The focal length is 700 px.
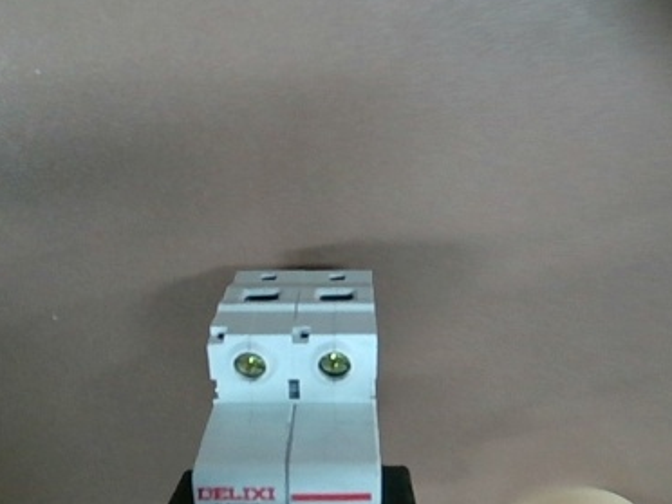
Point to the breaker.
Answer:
[295, 447]

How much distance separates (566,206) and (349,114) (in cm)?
6.7

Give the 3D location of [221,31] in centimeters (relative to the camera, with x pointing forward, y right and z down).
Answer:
(18.6, -3.0, -5.9)

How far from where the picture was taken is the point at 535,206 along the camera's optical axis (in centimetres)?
19.9

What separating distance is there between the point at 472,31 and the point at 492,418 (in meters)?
0.12

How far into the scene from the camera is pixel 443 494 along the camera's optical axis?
0.23 metres

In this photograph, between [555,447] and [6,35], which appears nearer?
[6,35]

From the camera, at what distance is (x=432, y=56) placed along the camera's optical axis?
7.39 inches

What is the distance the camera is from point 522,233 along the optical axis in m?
0.20

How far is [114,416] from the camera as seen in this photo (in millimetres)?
217

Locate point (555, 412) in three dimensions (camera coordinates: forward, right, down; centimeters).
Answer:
(21.7, 6.9, 5.0)

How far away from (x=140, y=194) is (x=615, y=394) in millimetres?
156

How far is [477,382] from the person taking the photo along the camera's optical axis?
214 millimetres

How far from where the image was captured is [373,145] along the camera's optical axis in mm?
194

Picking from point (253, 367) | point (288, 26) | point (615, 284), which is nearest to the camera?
point (253, 367)

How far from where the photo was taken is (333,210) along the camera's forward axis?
0.655ft

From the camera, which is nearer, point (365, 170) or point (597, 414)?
point (365, 170)

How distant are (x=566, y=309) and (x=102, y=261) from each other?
13.8 centimetres
